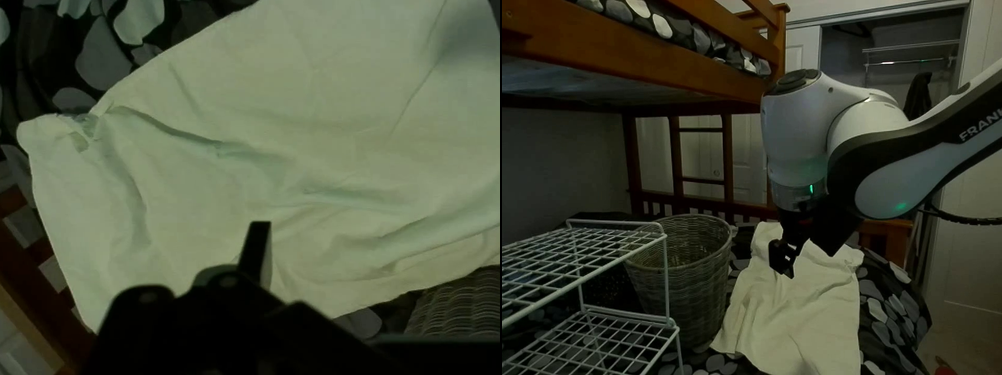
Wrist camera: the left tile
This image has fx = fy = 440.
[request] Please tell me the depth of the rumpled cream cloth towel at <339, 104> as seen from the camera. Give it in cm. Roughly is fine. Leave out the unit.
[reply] 43
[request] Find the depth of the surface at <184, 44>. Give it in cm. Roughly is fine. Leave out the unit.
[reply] 51
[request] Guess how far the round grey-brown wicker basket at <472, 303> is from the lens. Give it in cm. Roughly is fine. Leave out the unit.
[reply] 42
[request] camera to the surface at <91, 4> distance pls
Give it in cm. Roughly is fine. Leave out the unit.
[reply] 63
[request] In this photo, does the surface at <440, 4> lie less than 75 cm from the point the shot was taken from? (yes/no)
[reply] yes
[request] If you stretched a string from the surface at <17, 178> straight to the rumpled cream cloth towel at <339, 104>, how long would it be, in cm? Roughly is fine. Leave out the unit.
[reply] 57
